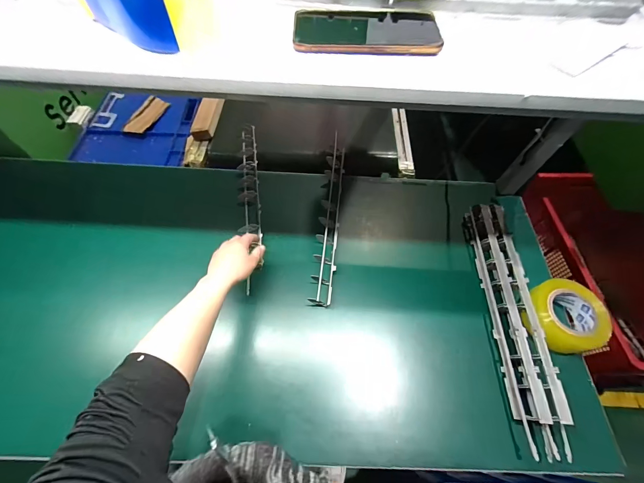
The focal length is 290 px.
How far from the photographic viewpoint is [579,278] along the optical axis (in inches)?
40.45

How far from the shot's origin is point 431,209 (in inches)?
27.62

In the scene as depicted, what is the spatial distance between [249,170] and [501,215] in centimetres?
59.6

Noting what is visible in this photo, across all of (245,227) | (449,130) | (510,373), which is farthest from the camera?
(449,130)

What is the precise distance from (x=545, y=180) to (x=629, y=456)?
127.3cm

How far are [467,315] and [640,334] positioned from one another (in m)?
1.292

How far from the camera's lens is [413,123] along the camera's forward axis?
79.66 inches

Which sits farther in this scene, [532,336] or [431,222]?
[431,222]

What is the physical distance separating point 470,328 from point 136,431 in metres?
0.543

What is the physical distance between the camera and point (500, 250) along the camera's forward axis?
0.599 metres

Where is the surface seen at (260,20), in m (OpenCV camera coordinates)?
(-0.080, -0.285, 0.374)

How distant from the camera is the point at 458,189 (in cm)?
73.1

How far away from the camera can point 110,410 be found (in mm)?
259

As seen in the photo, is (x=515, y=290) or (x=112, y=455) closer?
(x=112, y=455)

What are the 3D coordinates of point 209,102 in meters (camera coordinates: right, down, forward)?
(-0.315, -0.389, 0.812)

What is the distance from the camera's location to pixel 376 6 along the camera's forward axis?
0.345 m

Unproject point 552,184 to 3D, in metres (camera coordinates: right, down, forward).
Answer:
(0.944, -0.233, 1.189)

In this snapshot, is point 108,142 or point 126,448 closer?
point 126,448

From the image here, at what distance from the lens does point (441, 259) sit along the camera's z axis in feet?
2.050

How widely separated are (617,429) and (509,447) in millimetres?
1457

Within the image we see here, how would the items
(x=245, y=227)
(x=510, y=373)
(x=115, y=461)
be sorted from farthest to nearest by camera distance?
(x=245, y=227) > (x=510, y=373) > (x=115, y=461)

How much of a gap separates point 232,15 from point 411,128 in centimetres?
191.3

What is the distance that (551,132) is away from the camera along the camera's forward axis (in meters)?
0.573
